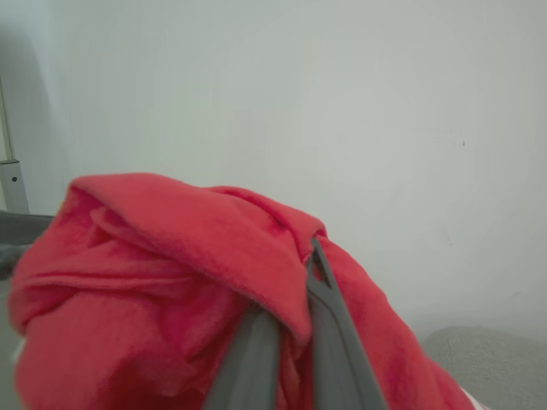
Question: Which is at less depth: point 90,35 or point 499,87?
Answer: Point 499,87

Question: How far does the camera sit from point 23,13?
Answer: 76.8 cm

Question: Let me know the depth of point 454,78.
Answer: 43.2 cm

